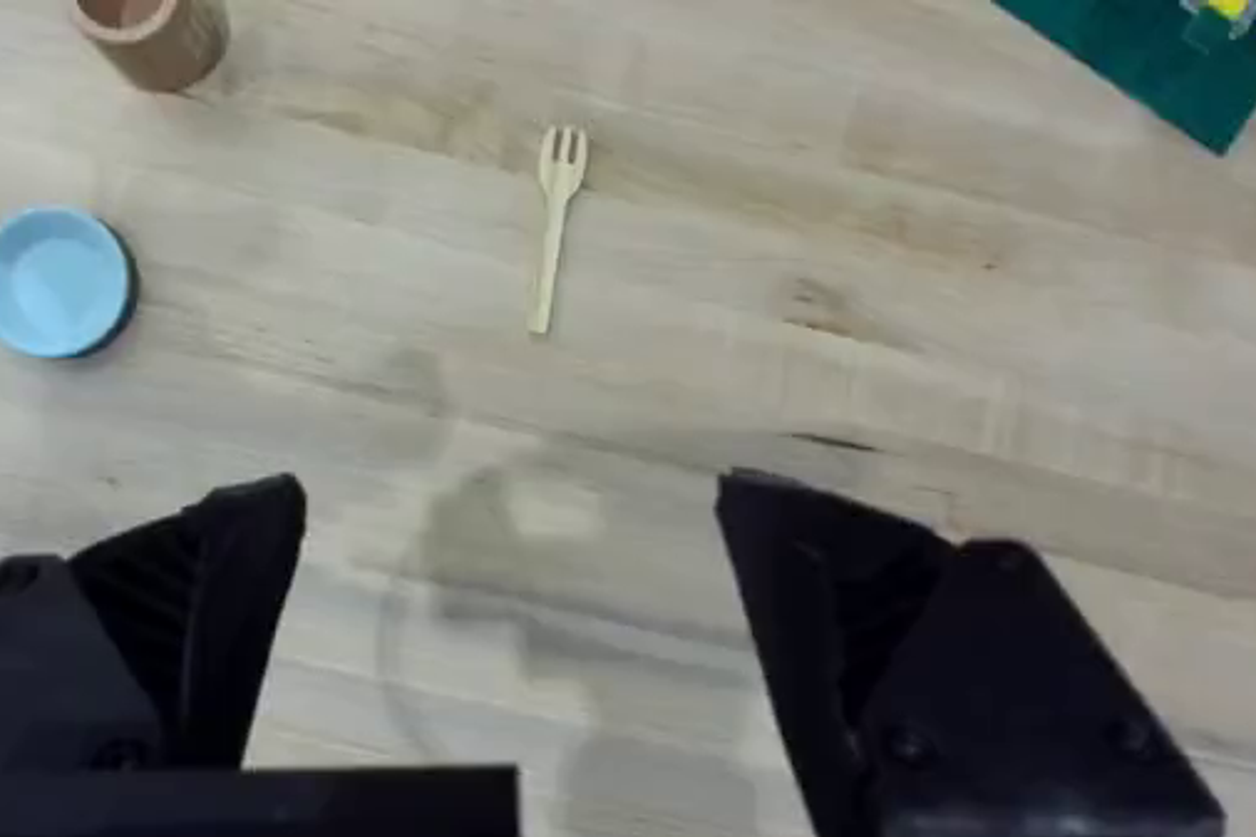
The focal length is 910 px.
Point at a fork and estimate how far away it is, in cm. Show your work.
Position in the image: (554, 219)
Edges: (555, 305), (564, 126)
Apparent size = √((564 - 555)² + (305 - 126)²) = 179 px
Real size ≈ 9.7 cm
Distance from the camera = focal length × real size / apparent size = 910 × 9.7 / 179 = 49.3 cm
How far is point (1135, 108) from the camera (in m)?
0.506
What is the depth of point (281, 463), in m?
0.484
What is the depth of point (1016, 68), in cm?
50.4
